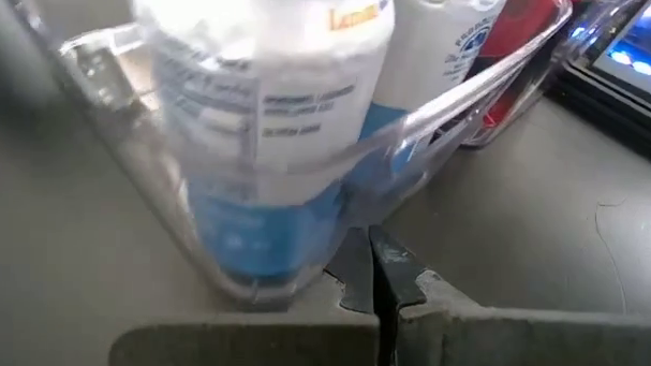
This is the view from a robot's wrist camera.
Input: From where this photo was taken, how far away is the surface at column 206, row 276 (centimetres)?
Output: approximately 16cm
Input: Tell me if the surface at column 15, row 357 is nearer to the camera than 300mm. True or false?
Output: true
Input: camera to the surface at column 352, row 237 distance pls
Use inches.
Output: approximately 4in
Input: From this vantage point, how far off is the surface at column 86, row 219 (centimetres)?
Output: approximately 17cm
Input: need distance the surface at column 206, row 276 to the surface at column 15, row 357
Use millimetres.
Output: approximately 72mm
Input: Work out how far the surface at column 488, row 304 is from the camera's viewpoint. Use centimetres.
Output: approximately 17cm
